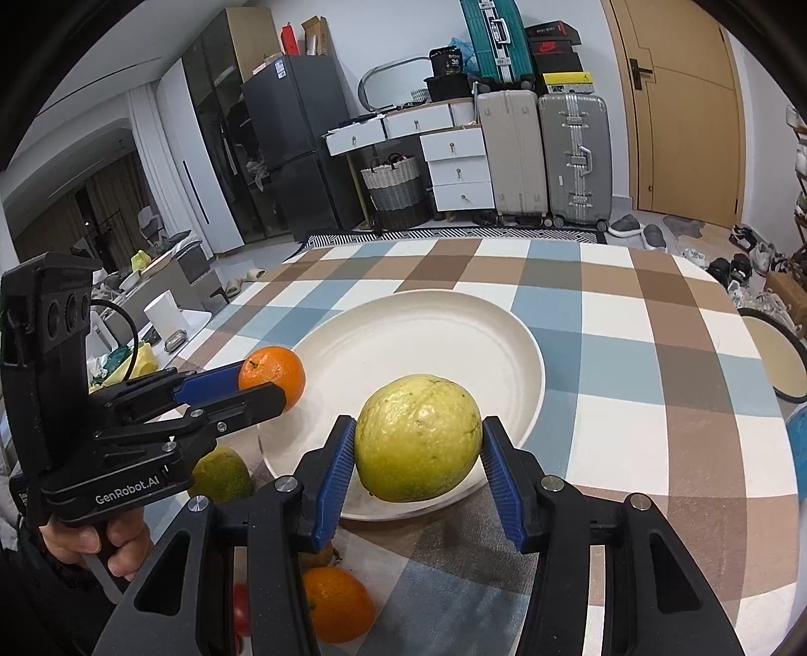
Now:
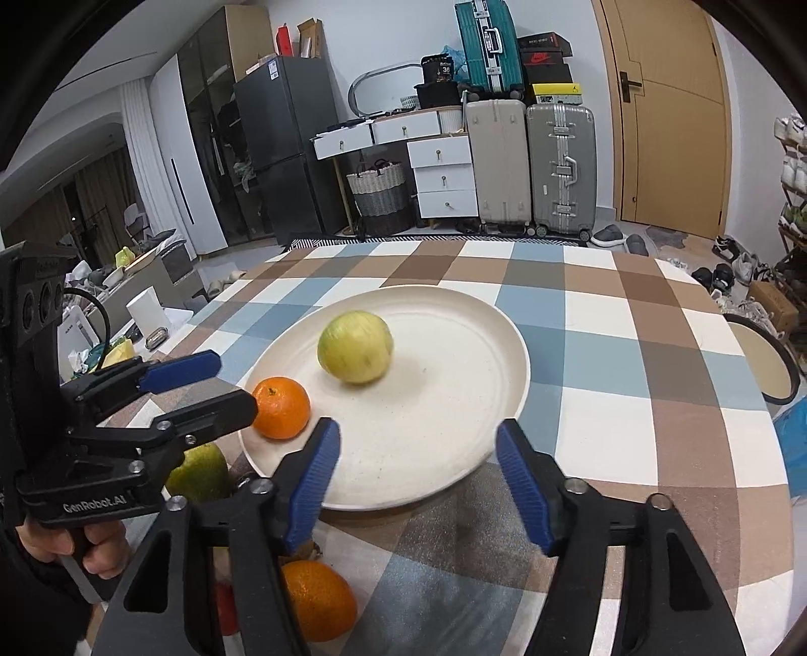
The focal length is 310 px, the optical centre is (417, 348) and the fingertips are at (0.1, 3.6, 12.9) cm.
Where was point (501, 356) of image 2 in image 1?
[516, 362]
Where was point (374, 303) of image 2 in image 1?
[391, 309]
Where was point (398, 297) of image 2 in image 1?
[414, 302]
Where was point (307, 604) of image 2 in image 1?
[326, 609]
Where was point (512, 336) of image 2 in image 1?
[527, 342]
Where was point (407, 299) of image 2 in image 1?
[424, 304]
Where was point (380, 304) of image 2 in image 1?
[397, 309]
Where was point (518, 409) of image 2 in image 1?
[534, 418]
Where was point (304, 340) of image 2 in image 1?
[323, 346]
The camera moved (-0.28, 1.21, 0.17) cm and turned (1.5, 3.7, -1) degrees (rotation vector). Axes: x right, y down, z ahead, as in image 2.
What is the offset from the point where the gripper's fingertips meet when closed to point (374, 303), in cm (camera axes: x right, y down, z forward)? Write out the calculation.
Same point in image 1: (391, 309)
Lens distortion: small
Corrected for the turn = (391, 309) rotated by (-1.5, -3.7, 1) degrees = (371, 316)
Disparity in y = 316 - 303 = 13 px
Pixels from centre = 316 - 348 = -32 px
Depth = (focal length * move down - pixels from centre * move ahead) / disparity = (310 * 1.21 - (-32) * 0.17) / 13 = (375.1 - (-5.44)) / 13 = 380.54 / 13 = 29.3 cm
Right of the camera = (x - centre x) * depth / focal length = (374 - 417) * 29.3 / 310 = -4.1 cm
Down from the camera = (y - centre y) * depth / focal length = (303 - 348) * 29.3 / 310 = -4.3 cm
Offset = (right, down, depth) - fingertips = (-4.1, -4.3, 29.3) - (0.1, 3.6, 12.9) = (-4.2, -7.9, 16.4) cm
Between the fingers? no
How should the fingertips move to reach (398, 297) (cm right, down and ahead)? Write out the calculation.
Same point in image 1: (414, 302)
Lens distortion: small
Corrected for the turn = (414, 302) rotated by (-1.5, -3.7, 1) degrees = (395, 310)
Disparity in y = 310 - 297 = 13 px
Pixels from centre = 310 - 348 = -38 px
Depth = (focal length * move down - pixels from centre * move ahead) / disparity = (310 * 1.21 - (-38) * 0.17) / 13 = (375.1 - (-6.46)) / 13 = 381.56 / 13 = 29.4 cm
Right of the camera = (x - centre x) * depth / focal length = (398 - 417) * 29.4 / 310 = -1.8 cm
Down from the camera = (y - centre y) * depth / focal length = (297 - 348) * 29.4 / 310 = -4.8 cm
Offset = (right, down, depth) - fingertips = (-1.8, -4.8, 29.4) - (0.1, 3.6, 12.9) = (-1.9, -8.4, 16.5) cm
Between the fingers? no
